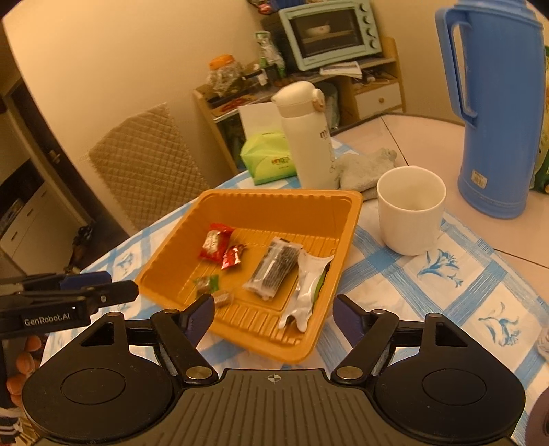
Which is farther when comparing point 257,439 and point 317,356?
point 317,356

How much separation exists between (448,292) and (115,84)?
1394 mm

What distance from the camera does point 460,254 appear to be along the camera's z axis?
10.35 inches

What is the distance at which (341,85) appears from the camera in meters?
0.936

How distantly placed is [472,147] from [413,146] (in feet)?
0.648

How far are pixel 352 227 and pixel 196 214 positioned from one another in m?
0.257

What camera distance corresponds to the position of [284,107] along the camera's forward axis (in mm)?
324

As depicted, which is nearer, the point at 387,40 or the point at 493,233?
the point at 493,233

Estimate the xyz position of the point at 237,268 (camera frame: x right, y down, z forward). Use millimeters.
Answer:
(-53, 46, 371)

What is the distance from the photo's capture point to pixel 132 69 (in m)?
0.879

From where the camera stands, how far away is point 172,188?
3.583ft

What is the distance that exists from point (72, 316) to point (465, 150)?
0.490 m

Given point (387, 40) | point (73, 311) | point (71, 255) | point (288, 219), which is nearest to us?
point (73, 311)

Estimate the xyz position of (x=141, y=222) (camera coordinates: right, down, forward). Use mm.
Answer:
(-631, -71, 1108)

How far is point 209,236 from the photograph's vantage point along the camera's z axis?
0.392m

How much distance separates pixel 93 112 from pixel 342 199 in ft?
4.176

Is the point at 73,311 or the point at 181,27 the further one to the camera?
the point at 181,27

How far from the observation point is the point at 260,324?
295 millimetres

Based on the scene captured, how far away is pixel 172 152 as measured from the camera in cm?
101.5

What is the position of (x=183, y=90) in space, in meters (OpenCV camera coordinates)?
(-0.436, -0.707, 1.034)

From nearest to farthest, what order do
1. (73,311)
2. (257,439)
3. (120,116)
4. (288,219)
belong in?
1. (257,439)
2. (73,311)
3. (288,219)
4. (120,116)

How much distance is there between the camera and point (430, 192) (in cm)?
26.7

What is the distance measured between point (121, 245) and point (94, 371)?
591mm
